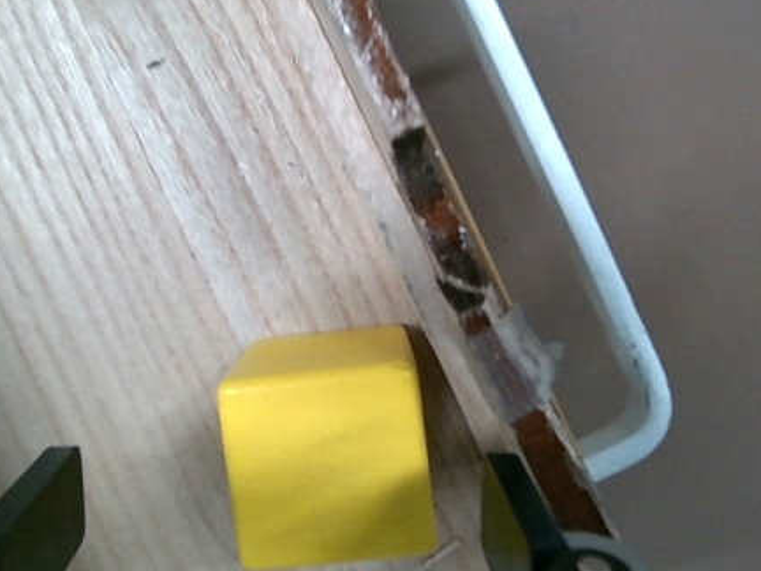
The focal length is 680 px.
Which half of the photo, right or left, would you crop off to get rid of the white handle?
Answer: Right
If the picture were rotated 270 degrees clockwise, would the yellow block seen at (319, 411) appear below or above the white handle?
Answer: Below
